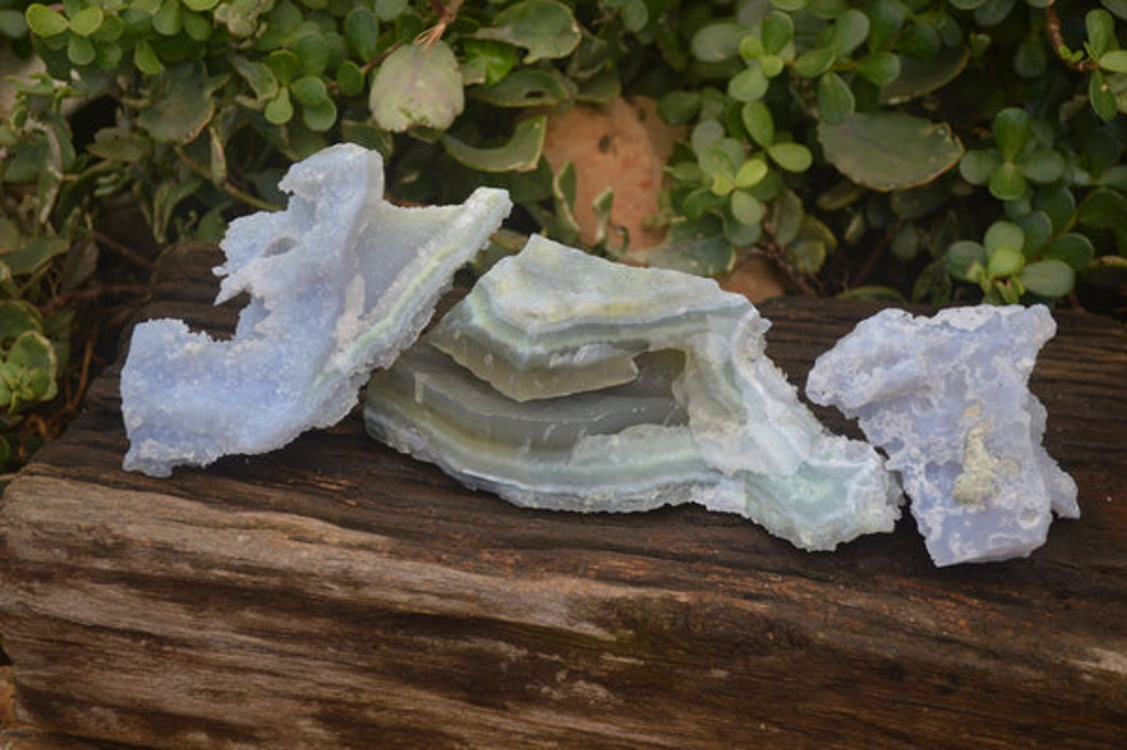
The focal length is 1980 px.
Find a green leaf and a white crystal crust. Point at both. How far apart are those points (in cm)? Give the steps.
Green leaf: at (889, 149), depth ≈ 68.3 cm
White crystal crust: at (297, 314), depth ≈ 54.9 cm
Gap across the image ≈ 19.6 cm
Depth gap = 68.3 - 54.9 = 13.4 cm
Straight-line distance = √(gap across the image² + depth gap²) = √(19.6² + 13.4²) = 23.7 cm
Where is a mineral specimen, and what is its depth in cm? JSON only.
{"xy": [624, 403], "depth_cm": 54.9}
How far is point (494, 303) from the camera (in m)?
0.543
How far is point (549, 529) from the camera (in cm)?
54.2
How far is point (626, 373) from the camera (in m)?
0.547
